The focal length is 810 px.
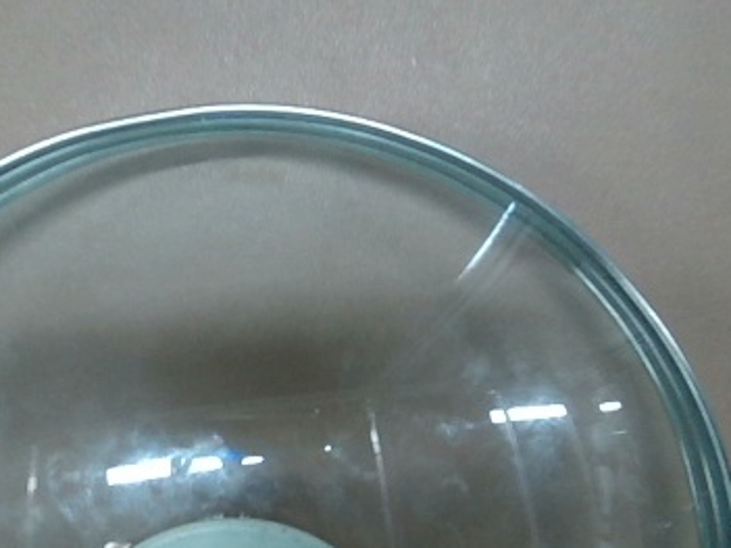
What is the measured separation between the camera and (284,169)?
202mm

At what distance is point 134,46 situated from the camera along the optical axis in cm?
20.5

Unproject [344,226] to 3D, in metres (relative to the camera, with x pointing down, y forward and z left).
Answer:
(-0.011, 0.203, 0.006)

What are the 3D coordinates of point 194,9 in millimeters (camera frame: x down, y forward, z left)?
(-65, 206, 43)

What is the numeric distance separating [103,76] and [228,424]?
93mm

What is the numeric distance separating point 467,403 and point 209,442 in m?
0.066

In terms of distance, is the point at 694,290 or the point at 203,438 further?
the point at 694,290

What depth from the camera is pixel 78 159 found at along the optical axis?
0.194m

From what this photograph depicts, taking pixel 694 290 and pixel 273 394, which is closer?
pixel 273 394

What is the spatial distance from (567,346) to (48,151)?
13.4cm

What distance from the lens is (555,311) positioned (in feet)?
0.670

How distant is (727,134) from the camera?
21.9cm

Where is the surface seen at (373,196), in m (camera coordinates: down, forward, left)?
(-0.018, 0.203, -0.001)

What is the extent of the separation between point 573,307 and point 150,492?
11.5 cm

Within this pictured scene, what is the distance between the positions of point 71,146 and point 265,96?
0.050 meters

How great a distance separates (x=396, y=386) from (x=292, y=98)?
0.252 feet

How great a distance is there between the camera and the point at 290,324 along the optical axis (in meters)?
0.201

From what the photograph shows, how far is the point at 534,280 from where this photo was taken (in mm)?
204

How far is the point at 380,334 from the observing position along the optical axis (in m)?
0.203

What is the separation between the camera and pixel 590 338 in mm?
204
